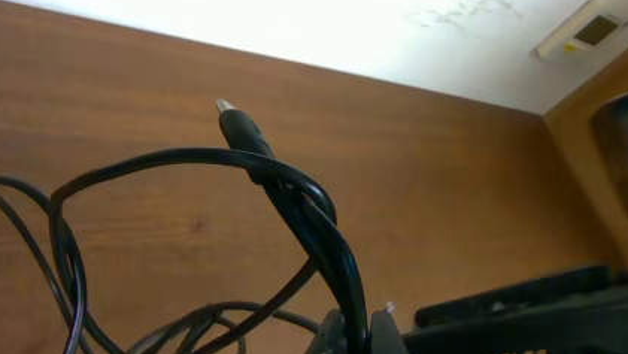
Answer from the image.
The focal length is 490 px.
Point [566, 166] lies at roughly 93 centimeters from the camera.
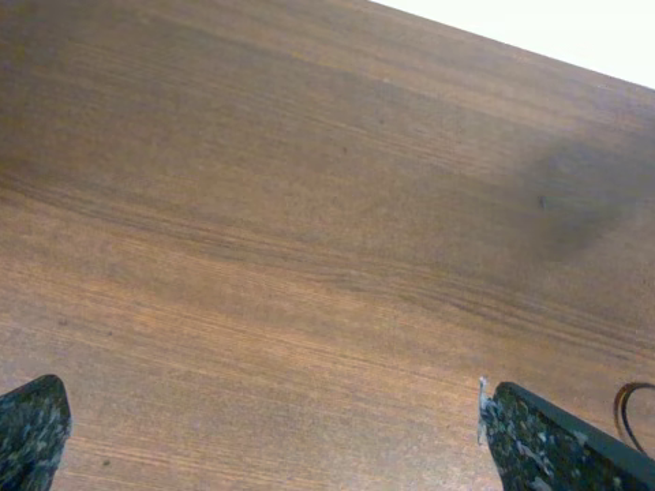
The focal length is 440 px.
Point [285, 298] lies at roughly 39 centimeters from the camera.
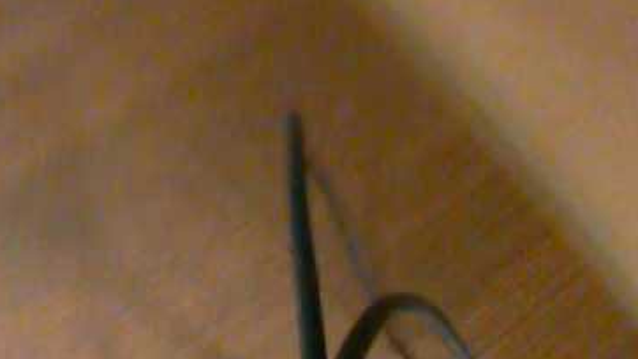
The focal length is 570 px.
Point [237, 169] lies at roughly 30 centimeters from the camera.
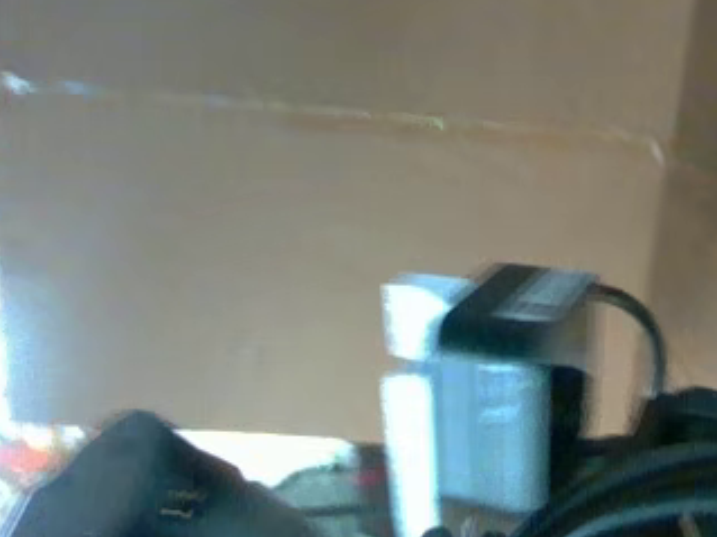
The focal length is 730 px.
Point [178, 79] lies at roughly 85 centimeters from the camera.
